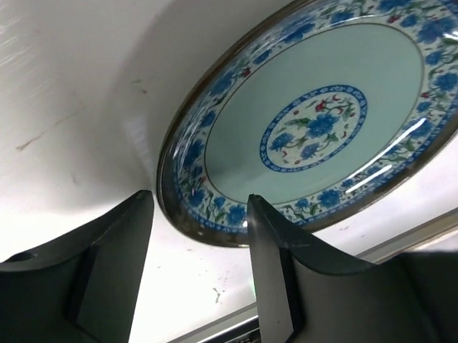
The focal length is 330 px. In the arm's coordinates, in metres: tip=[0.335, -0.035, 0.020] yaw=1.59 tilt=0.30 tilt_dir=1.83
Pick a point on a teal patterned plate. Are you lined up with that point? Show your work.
Teal patterned plate: at (331, 103)
Where the gripper would land: (195, 193)
Gap right in the image ≈ 0.063 m
Gap up in the image ≈ 0.036 m
Image right, in the arm's axes = (cos(yaw), sin(yaw)) = (cos(1.59), sin(1.59)) = (-0.019, 1.000)
Image up, in the arm's axes = (-sin(yaw), cos(yaw)) = (-1.000, -0.019)
Move = gap right × image right + gap up × image up = 0.063 × (-0.019, 1.000) + 0.036 × (-1.000, -0.019) = (-0.037, 0.062) m
Goal = tip + move = (0.335, -0.035) + (-0.037, 0.062) = (0.298, 0.027) m
Length of the move = √((-0.037)² + 0.062²) = 0.072 m
Lined up (within 0.02 m)? 0.072 ≥ 0.02, so no
